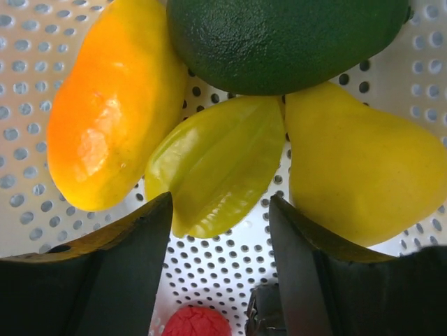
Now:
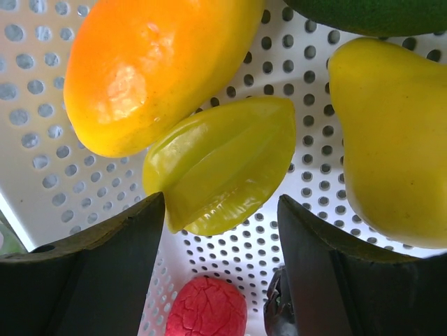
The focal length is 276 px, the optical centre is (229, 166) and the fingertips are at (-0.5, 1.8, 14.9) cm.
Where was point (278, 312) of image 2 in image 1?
[256, 329]
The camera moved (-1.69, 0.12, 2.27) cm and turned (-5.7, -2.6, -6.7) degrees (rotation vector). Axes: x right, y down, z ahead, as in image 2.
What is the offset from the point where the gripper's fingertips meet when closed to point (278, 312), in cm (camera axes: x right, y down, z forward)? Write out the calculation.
Same point in image 1: (256, 329)
Lens distortion: small
With the camera's turn undone = (256, 329) rotated by (5.7, 2.6, 6.7) degrees = (250, 297)
Parallax in x = 250 - 278 = -28 px
Pixels from centre = 250 - 229 = 21 px
Depth = (focal length × move right - pixels from centre × move ahead) / parallax = (276 × (-1.69) - 21 × 2.27) / (-28) = (-466.44 - 47.67) / (-28) = -514.11 / (-28) = 18.4 cm
Right of the camera = (x - centre x) × depth / focal length = (278 - 229) × 18.4 / 276 = 3.3 cm
Down from the camera = (y - centre y) × depth / focal length = (312 - 166) × 18.4 / 276 = 9.7 cm
Offset = (right, down, depth) - fingertips = (3.3, 9.7, 18.4) - (-0.5, 1.8, 14.9) = (3.8, 7.9, 3.5) cm
Between the fingers? no
